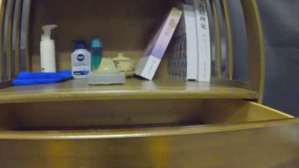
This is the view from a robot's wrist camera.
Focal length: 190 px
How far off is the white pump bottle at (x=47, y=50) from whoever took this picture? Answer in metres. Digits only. 0.480
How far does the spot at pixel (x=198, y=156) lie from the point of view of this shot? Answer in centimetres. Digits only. 13.5
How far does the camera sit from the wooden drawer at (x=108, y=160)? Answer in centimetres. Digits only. 12.0
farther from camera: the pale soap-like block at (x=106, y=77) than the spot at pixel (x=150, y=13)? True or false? false
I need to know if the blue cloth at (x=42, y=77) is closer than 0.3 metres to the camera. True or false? false
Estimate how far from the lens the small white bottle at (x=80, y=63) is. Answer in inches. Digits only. 21.5
